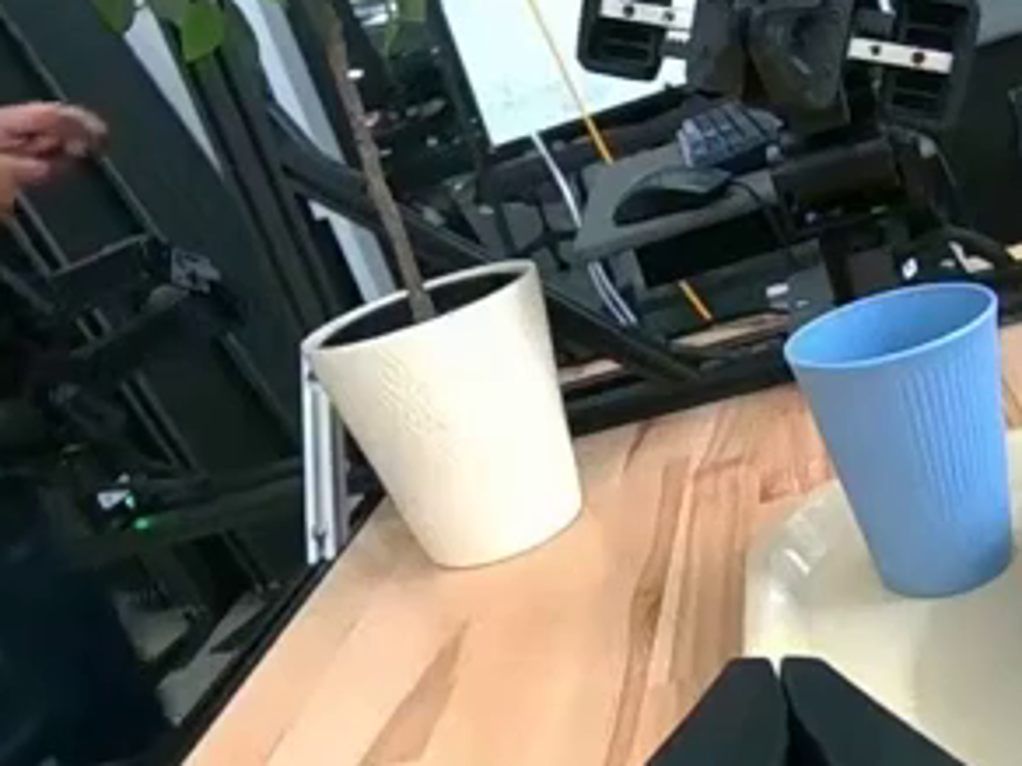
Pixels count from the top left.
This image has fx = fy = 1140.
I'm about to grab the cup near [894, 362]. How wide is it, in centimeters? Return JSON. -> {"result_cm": 6.6}
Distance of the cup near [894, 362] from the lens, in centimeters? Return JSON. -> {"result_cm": 40.4}
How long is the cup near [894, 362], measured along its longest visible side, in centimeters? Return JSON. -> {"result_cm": 12.3}
